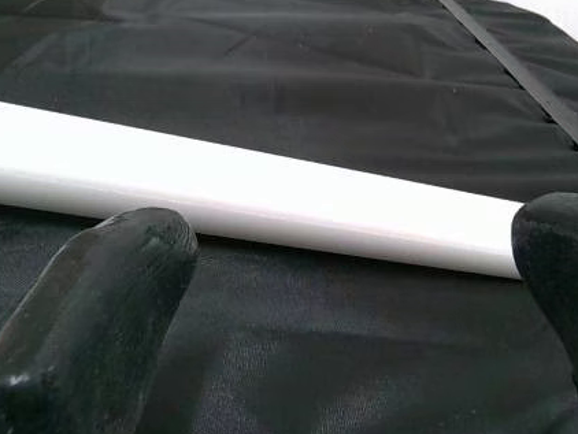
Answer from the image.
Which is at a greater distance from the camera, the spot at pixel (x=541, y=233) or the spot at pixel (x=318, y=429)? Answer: The spot at pixel (x=318, y=429), it's more distant.
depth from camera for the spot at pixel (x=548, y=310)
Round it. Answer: 0.09 metres or so.
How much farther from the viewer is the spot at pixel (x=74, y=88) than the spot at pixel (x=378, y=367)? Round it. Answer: 0.10 metres.
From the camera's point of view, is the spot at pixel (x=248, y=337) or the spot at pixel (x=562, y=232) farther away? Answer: The farther one is the spot at pixel (x=248, y=337).
